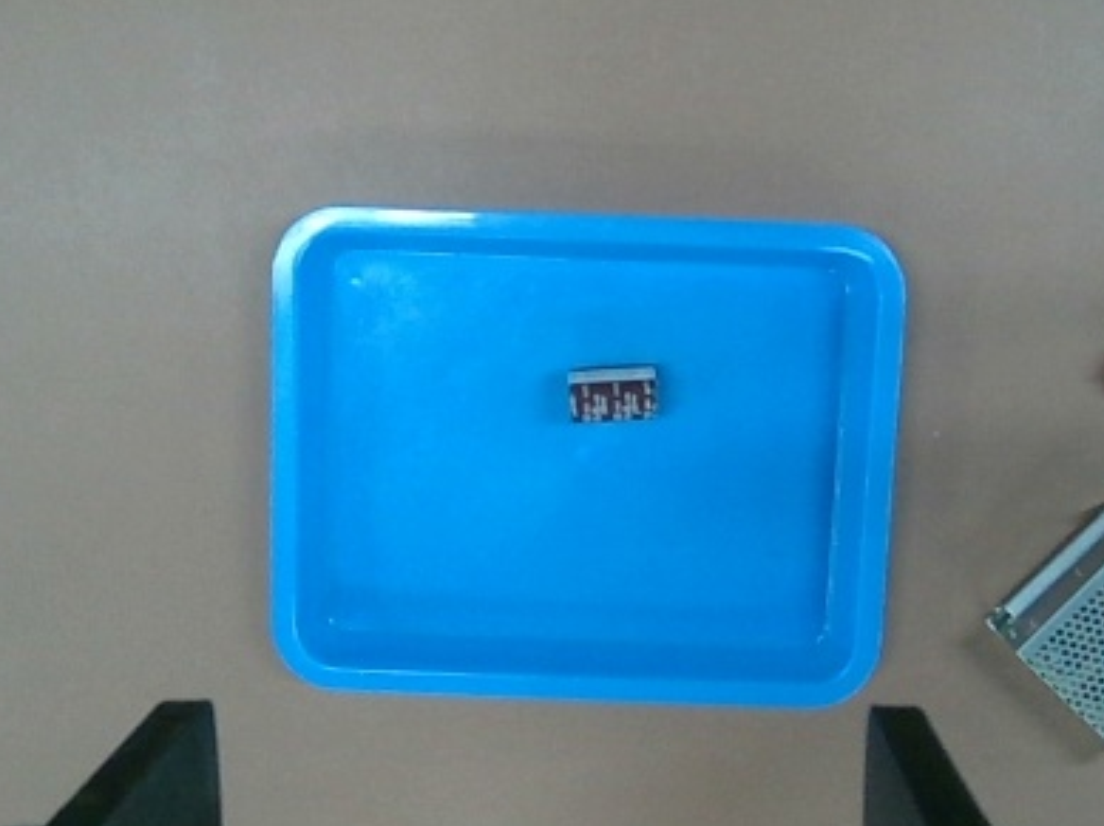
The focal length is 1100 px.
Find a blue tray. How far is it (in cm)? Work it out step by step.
Pixel: (478, 540)
Edges: (273, 447), (892, 467)
Span in the image = sqrt((892 - 273)^2 + (467 - 447)^2) = 619 px
Actual span ≈ 33.5 cm
Depth = focal length * actual span / span in the image = 1100 * 33.5 / 619 = 59.5 cm
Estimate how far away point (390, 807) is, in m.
0.639
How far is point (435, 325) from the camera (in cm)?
60.7
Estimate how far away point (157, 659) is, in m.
0.627
